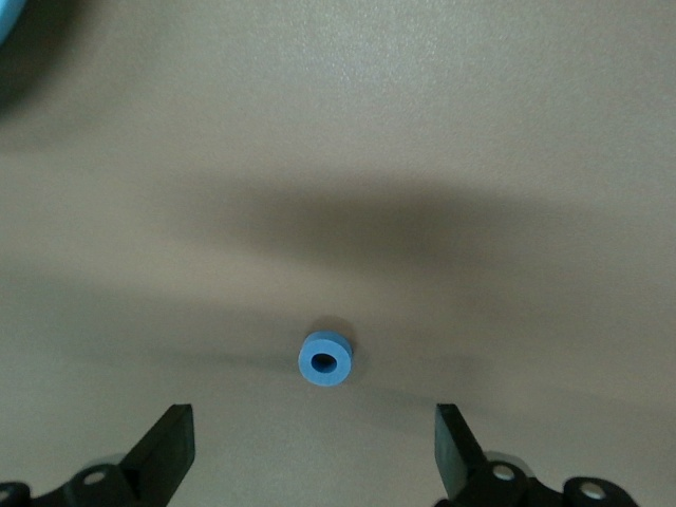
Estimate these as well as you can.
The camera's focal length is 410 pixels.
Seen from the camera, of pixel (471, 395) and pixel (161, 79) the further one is pixel (471, 395).
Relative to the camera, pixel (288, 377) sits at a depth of 19.8 cm.
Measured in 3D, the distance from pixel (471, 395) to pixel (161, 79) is 19.2 cm.
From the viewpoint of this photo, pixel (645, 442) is 19.3 cm away.
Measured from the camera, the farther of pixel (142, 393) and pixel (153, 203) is pixel (142, 393).
